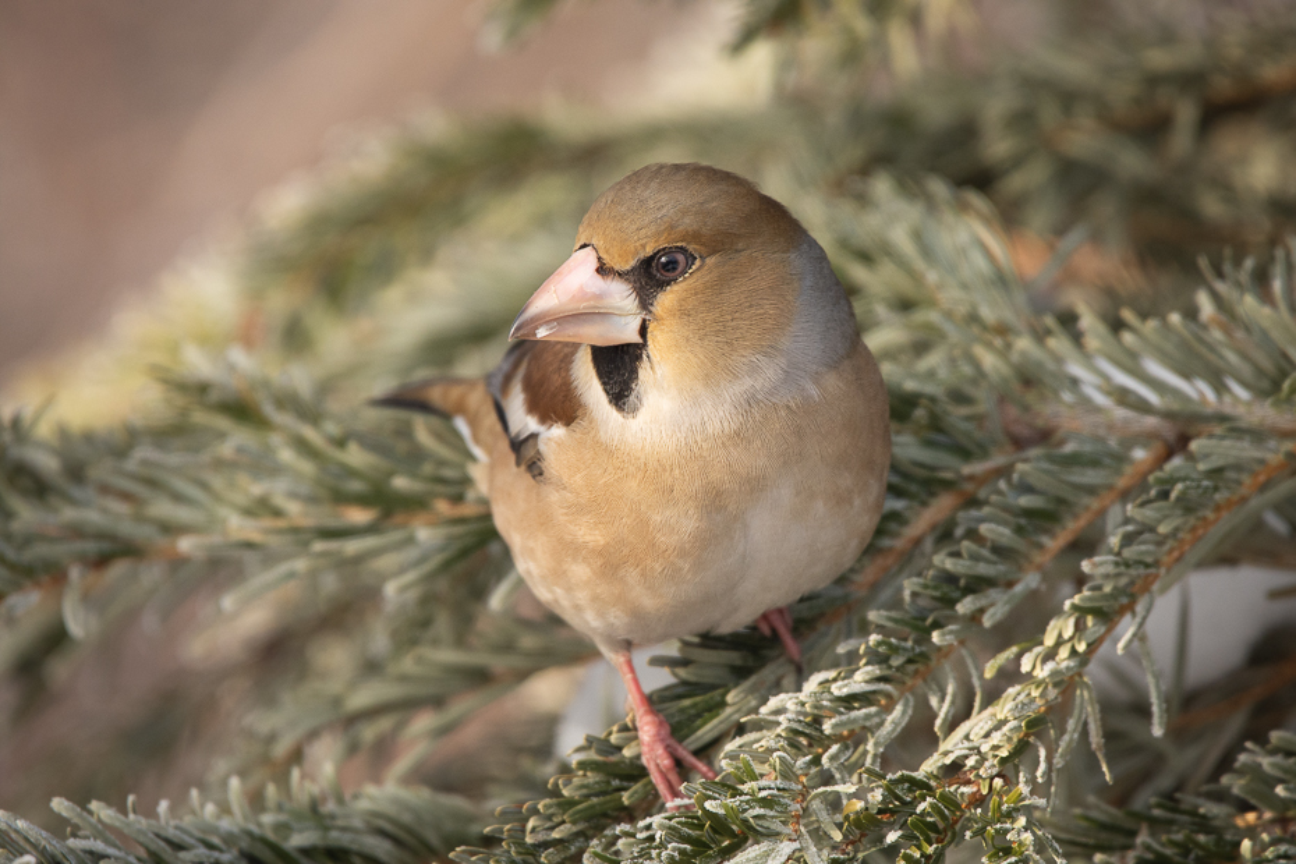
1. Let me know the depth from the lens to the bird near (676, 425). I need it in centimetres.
29.2 cm
